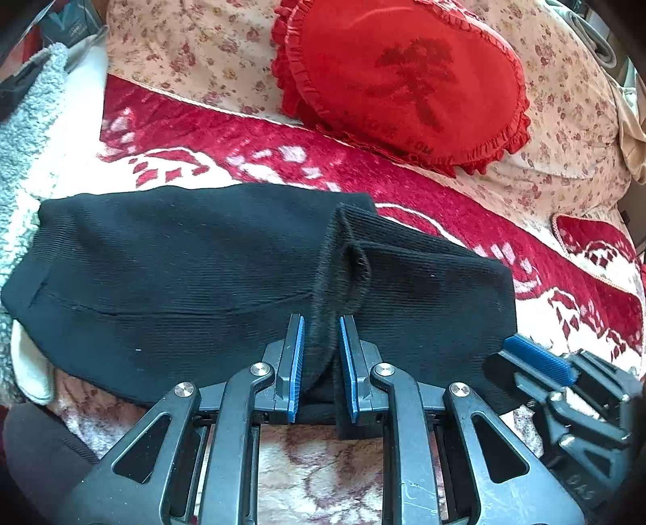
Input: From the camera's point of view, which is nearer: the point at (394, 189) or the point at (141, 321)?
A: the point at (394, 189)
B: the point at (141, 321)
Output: B
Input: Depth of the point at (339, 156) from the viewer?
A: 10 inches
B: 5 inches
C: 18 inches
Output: A
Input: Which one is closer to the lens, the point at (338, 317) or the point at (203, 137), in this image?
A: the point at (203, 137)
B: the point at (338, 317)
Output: B
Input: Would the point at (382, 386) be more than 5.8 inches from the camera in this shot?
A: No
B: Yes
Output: A
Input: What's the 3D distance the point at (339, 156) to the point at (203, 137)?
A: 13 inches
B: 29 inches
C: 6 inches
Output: C
